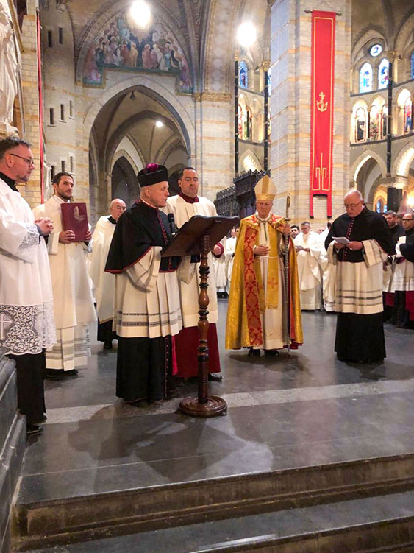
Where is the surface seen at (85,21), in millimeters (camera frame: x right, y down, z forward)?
(-4606, -9660, 17423)

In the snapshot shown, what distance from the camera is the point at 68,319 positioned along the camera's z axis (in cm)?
403

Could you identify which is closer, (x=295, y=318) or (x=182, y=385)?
(x=182, y=385)

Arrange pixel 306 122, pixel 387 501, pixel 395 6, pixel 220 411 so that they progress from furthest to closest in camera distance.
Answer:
1. pixel 395 6
2. pixel 306 122
3. pixel 220 411
4. pixel 387 501

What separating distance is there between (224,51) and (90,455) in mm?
19044

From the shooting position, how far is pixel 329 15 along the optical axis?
1140 centimetres

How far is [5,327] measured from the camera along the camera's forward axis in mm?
2720

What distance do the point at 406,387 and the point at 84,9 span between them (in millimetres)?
18415

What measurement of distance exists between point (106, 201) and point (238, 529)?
24.6 metres

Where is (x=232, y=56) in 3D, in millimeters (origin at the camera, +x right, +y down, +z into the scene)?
(1029, -9047, 18930)

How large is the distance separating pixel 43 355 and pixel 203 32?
1842 cm

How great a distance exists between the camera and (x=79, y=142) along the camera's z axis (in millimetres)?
17601

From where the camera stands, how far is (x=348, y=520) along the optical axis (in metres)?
2.25

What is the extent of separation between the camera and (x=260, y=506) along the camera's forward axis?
2336mm

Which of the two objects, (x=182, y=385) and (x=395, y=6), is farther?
(x=395, y=6)

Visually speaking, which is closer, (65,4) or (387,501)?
(387,501)

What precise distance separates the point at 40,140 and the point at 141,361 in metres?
8.32

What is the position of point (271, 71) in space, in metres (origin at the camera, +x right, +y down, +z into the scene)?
(1.77, -5.61, 12.59)

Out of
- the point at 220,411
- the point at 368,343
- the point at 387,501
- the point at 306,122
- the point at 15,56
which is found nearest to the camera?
the point at 387,501

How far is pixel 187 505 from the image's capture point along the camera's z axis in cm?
230

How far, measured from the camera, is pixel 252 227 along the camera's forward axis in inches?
202

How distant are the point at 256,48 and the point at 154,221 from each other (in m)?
21.5

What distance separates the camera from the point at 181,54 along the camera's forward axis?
62.1 ft
